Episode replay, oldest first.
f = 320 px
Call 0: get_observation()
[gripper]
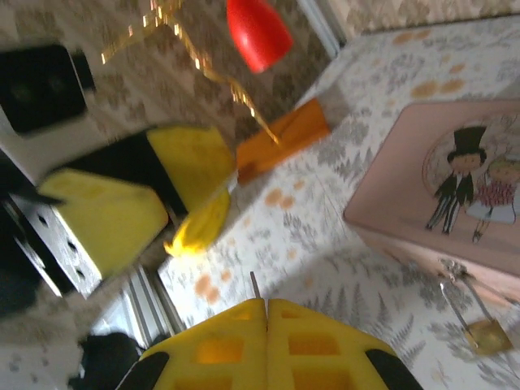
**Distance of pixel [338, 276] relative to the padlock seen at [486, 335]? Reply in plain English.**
I'd say 17.2 cm.

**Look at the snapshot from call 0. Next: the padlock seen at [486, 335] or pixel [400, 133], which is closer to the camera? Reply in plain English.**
I'd say the padlock seen at [486, 335].

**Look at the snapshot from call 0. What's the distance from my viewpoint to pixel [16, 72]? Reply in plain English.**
The camera is 15.1 cm from pixel [16, 72].

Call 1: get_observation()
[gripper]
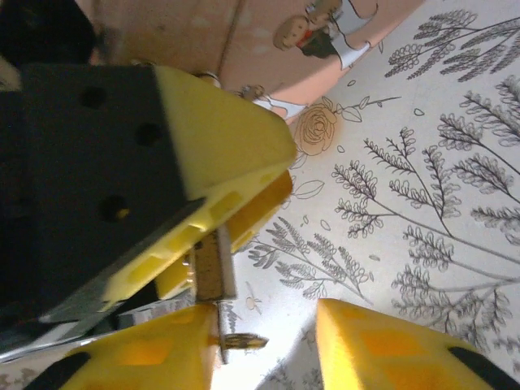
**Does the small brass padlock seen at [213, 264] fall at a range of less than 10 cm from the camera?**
Yes.

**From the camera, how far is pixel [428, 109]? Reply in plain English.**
11.7 cm, roughly.

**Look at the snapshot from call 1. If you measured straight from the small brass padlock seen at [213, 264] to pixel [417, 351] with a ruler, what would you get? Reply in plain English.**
They're about 5.0 cm apart.

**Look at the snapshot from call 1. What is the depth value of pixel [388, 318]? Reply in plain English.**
Around 7.6 cm.

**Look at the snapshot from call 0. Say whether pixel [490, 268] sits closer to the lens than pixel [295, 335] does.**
No.

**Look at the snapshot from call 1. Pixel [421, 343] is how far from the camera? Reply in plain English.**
That's 6.4 cm.

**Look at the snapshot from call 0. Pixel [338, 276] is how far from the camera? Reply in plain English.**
That's 41.5 cm.

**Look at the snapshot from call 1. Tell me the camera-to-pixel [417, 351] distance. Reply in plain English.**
Depth: 6.2 cm.

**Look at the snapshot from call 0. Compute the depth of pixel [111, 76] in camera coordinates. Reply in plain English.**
Around 59.1 cm.

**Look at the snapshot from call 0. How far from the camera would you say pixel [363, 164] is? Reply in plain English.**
Depth: 49.8 cm.

